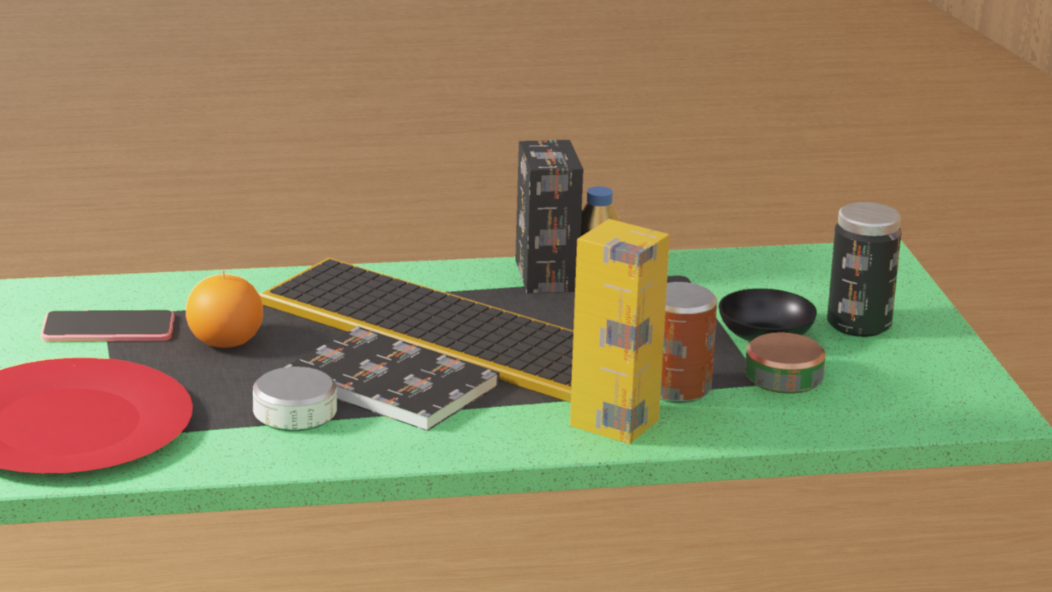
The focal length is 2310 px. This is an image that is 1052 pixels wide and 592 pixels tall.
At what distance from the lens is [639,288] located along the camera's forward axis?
7.475 feet

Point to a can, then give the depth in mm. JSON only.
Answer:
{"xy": [294, 399], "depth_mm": 2342}

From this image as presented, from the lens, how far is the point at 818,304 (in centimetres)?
267.2

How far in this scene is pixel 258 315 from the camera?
98.65 inches

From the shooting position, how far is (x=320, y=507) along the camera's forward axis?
3.703m

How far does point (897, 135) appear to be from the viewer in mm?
5333

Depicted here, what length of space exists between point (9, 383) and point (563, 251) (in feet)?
2.128

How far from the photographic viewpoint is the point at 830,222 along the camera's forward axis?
4845 mm

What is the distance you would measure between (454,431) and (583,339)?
0.165 m

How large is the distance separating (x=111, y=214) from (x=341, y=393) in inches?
97.23

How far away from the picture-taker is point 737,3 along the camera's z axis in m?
6.223

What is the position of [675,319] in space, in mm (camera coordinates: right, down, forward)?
(155, 24, 2391)

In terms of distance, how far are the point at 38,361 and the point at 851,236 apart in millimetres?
891

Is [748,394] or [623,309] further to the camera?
[748,394]

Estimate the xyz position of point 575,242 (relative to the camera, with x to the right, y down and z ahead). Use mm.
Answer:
(57, -62, 2658)

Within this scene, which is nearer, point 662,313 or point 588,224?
point 662,313

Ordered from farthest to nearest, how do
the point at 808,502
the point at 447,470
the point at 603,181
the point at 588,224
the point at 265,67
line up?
the point at 265,67, the point at 603,181, the point at 808,502, the point at 588,224, the point at 447,470

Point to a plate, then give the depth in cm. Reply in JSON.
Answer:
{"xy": [85, 413], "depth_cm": 236.7}

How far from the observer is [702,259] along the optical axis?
2.782m
